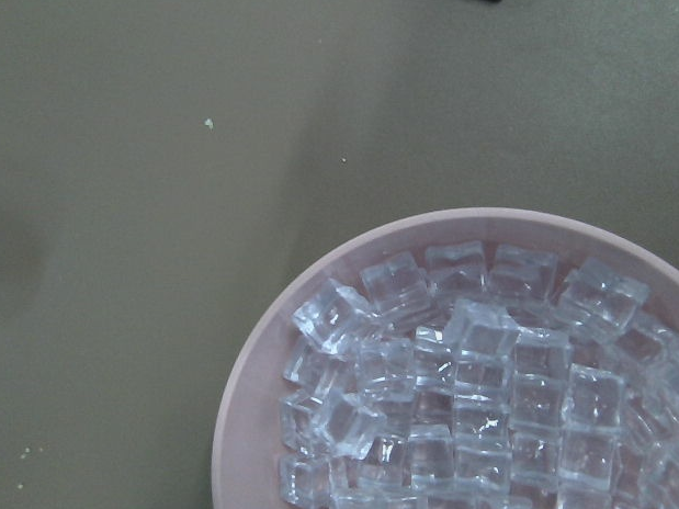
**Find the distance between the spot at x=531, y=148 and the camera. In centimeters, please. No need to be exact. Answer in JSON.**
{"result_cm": 26}

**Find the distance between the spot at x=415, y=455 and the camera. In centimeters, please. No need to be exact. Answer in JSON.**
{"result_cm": 23}

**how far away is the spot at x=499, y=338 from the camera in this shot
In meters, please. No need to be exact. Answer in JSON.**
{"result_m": 0.22}

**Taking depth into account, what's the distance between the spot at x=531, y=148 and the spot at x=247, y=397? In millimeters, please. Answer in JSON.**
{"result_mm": 188}

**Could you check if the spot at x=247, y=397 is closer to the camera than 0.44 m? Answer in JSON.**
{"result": true}

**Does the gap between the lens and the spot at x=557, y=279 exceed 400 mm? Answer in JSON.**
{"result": false}

